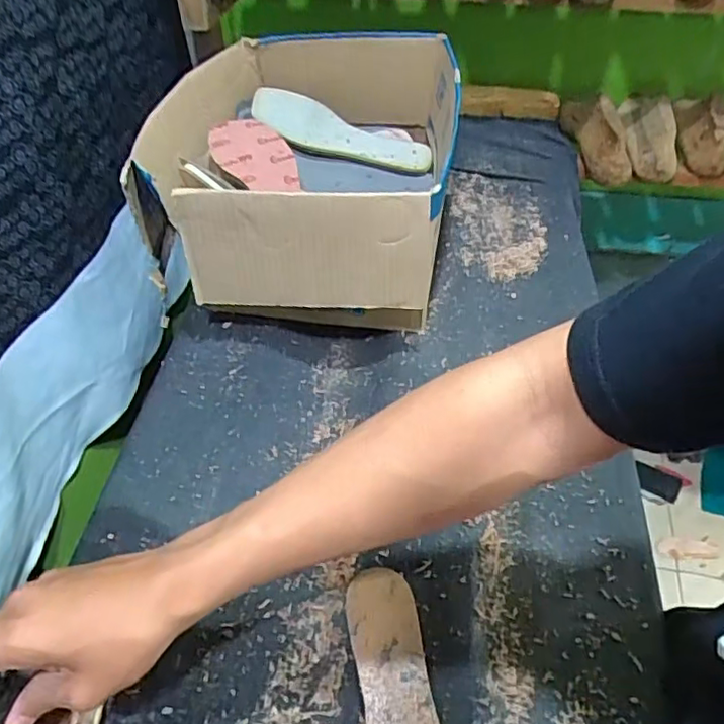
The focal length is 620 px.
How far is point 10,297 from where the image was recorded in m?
0.68

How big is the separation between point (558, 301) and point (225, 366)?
37.8 centimetres

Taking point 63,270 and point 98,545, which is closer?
point 98,545

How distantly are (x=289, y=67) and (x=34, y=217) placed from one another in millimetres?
362

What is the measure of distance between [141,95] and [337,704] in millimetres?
808

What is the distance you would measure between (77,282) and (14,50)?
26.9 centimetres

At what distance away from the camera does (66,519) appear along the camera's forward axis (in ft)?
2.91

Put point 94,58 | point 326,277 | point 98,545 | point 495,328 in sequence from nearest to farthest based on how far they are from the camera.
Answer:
point 98,545, point 326,277, point 495,328, point 94,58

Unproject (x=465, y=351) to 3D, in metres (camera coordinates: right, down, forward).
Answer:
(0.110, -0.011, 0.655)

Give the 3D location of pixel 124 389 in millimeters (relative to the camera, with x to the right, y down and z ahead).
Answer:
(-352, 41, 913)

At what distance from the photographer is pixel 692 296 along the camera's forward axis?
266 mm

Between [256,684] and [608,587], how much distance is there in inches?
11.06

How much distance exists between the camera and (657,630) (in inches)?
18.09

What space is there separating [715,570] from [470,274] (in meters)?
1.13

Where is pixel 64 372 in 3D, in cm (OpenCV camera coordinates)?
(-37.9, 1.4, 78.5)

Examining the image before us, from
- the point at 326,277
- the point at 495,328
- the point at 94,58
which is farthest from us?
the point at 94,58

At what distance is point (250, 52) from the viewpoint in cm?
75.8

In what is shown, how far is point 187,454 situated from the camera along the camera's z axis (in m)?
0.56

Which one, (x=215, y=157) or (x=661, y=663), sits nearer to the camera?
(x=661, y=663)

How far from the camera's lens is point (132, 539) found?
0.50 meters

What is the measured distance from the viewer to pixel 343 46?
743mm

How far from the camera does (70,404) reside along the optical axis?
81.6 cm
